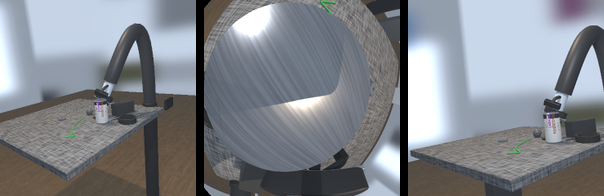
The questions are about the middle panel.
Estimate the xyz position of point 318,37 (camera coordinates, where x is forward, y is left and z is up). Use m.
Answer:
(0.019, -0.004, 0.016)

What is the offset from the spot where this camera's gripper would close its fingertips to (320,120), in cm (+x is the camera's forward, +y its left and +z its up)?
(-13.7, 2.0, 4.3)

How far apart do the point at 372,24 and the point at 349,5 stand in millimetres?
124

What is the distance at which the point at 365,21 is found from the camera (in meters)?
0.15

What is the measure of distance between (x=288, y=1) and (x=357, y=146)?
49.0 cm

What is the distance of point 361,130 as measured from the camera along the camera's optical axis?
0.24 meters

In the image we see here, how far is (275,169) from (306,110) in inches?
1.03

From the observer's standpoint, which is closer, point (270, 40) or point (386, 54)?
point (270, 40)

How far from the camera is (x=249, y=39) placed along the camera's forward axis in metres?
0.01

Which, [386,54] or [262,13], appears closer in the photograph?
[262,13]

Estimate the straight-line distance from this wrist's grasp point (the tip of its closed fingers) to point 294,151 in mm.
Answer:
144

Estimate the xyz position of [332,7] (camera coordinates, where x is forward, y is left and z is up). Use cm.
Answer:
(12.0, -6.0, 21.3)

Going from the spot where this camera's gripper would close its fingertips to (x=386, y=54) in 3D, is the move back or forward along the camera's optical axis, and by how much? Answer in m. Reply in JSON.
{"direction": "forward", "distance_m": 0.054}

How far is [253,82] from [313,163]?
0.04 meters

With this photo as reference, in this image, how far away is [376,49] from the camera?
0.612ft

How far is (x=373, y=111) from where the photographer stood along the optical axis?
0.24 meters

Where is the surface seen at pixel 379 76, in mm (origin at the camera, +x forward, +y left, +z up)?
(216, -264, 76)

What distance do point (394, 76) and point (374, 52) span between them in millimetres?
270

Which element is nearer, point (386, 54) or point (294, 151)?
point (294, 151)

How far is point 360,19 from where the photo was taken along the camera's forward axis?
14.5 centimetres

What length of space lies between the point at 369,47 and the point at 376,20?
0.646 feet

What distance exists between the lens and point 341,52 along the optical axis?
2.2 centimetres

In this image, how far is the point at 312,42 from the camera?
0.062ft

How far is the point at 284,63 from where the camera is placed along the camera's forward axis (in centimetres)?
1.8
